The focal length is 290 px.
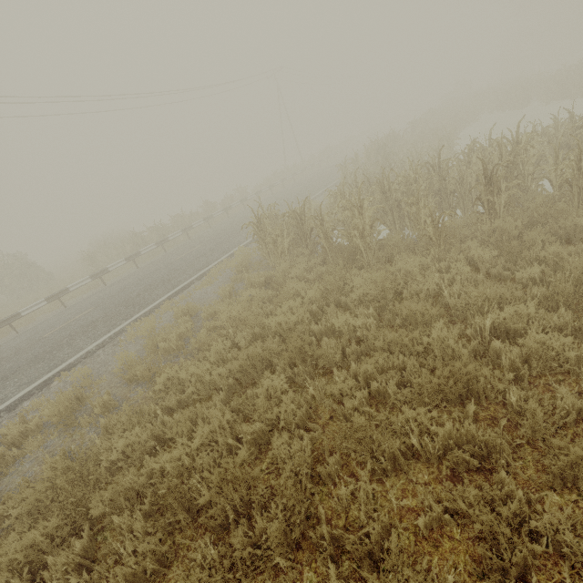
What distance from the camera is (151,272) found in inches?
523

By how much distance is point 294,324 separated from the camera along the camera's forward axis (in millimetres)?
5793

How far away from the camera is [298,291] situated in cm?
648

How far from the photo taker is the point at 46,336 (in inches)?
392

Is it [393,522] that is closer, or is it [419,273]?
[393,522]

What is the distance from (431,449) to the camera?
2805 mm

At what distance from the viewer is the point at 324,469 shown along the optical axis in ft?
9.87

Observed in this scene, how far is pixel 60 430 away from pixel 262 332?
13.3ft

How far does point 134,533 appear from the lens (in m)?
2.96

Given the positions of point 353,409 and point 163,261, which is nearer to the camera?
point 353,409

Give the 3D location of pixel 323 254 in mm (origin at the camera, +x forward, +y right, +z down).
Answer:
(7602, 843, -962)

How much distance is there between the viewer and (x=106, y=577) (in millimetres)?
3033

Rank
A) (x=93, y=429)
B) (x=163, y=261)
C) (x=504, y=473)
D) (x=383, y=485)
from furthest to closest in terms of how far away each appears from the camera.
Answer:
(x=163, y=261)
(x=93, y=429)
(x=383, y=485)
(x=504, y=473)

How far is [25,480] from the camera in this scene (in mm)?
4098

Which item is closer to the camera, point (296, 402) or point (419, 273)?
point (296, 402)

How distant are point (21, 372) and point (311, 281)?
825 cm

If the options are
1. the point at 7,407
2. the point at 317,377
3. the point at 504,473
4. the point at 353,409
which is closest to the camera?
the point at 504,473

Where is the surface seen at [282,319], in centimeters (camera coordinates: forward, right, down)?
(526, -16, 50)

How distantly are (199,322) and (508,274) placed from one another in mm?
6615

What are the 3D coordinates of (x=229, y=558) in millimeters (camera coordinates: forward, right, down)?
(2643, -566, 2424)

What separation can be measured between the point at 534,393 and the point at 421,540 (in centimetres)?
181

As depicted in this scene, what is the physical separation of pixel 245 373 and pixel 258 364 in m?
0.25
